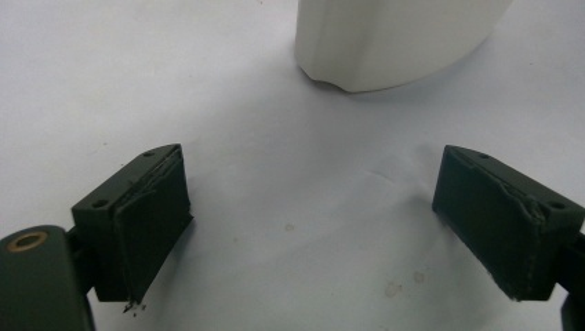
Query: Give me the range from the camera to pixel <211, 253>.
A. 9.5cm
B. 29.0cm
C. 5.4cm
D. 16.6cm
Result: A.
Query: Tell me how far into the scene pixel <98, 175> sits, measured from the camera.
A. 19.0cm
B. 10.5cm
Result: B.
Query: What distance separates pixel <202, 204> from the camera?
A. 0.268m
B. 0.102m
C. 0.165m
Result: B.
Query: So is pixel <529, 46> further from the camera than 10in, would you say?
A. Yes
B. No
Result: B.
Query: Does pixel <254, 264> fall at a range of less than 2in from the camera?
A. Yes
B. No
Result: B.
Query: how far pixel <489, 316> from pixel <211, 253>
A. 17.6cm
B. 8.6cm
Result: B.
